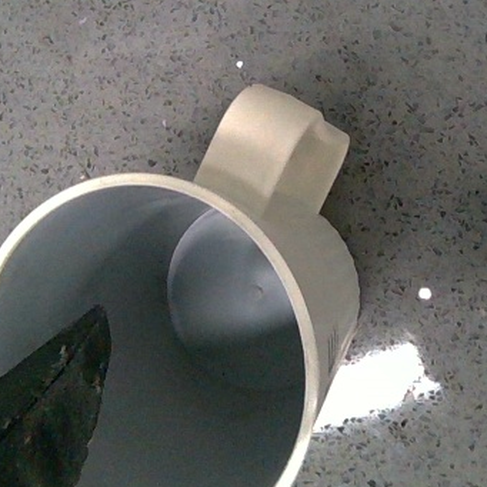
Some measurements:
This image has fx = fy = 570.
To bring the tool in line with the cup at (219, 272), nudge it left.
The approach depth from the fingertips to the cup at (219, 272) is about 0.096 metres.
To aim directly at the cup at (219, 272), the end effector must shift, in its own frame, down.
